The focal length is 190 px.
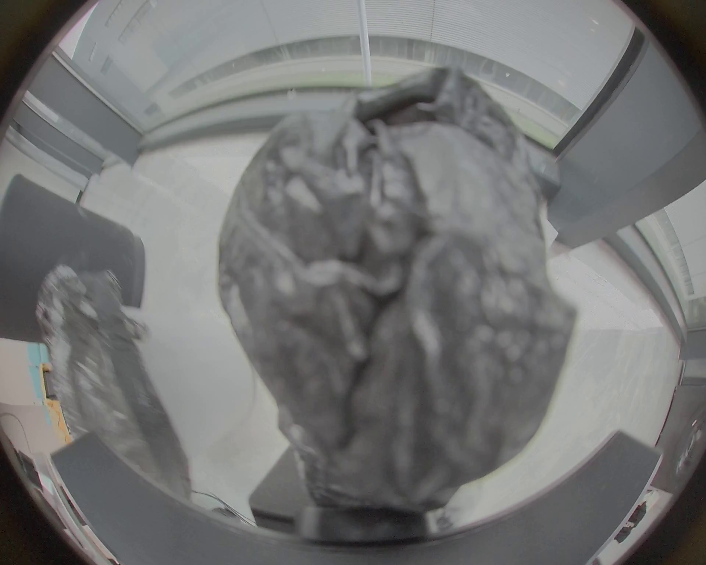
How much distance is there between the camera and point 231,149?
309 millimetres

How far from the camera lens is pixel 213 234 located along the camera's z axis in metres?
0.29

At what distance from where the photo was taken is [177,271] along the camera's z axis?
0.29 m

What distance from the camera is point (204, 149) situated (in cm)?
32.5

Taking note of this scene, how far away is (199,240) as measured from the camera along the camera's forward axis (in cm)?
28.9

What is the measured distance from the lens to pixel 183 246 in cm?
29.2

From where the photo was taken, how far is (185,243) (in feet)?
0.96

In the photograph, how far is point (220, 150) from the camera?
0.31 meters

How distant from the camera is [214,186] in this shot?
0.986ft

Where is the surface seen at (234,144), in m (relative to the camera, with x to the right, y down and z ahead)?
(-0.250, -0.295, 0.310)
